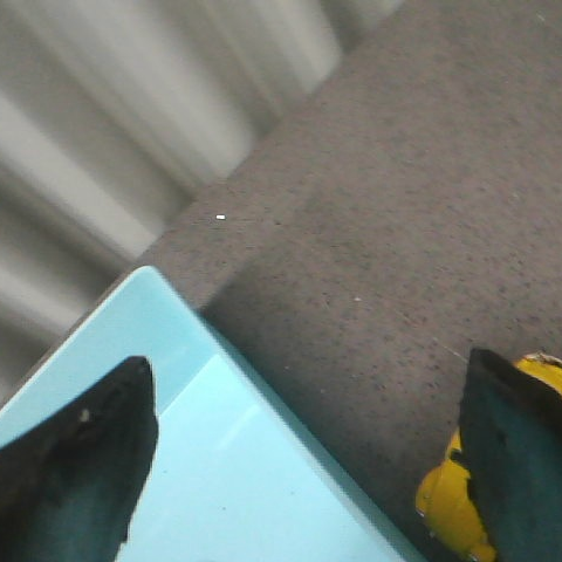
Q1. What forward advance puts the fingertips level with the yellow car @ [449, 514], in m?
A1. 0.110 m

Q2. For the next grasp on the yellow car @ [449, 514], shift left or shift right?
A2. right

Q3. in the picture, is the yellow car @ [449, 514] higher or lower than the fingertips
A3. lower

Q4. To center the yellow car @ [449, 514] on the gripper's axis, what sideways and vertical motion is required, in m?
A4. right by 0.069 m / down by 0.132 m

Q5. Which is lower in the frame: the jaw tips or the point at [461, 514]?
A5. the point at [461, 514]

